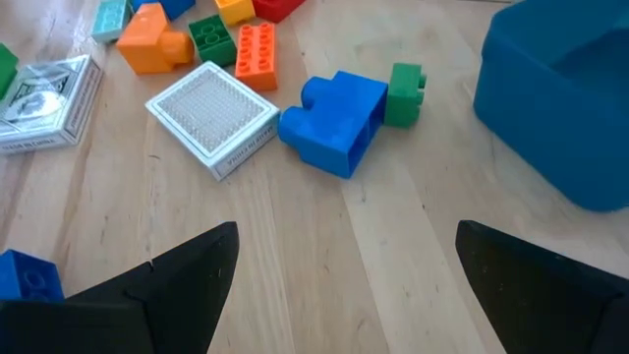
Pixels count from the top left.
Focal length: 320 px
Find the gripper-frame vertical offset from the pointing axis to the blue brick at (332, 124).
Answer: 1.6 centimeters up
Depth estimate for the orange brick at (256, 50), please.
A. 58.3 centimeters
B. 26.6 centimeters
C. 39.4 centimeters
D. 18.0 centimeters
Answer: B.
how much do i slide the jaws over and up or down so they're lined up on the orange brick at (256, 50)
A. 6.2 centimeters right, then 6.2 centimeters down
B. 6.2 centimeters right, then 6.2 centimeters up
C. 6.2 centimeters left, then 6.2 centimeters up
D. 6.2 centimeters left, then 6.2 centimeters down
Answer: C.
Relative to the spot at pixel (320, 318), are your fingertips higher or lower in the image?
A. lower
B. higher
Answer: B.
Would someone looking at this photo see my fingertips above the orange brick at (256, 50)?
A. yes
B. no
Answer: B.
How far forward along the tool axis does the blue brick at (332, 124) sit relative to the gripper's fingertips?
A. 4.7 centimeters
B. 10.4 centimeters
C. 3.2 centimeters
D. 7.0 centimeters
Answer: B.
